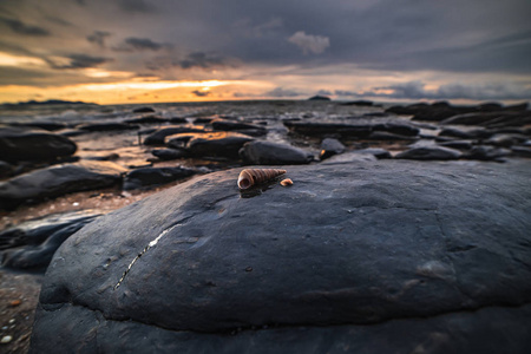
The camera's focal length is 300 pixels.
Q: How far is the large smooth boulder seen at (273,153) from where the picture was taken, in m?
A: 1.019 m
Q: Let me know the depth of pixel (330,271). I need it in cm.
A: 32.6 cm
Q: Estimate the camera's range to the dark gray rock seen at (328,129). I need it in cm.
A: 184.2 cm
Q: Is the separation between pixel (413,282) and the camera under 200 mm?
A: no
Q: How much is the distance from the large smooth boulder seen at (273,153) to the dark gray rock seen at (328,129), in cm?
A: 92.5 cm
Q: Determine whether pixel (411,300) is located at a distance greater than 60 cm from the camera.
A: no
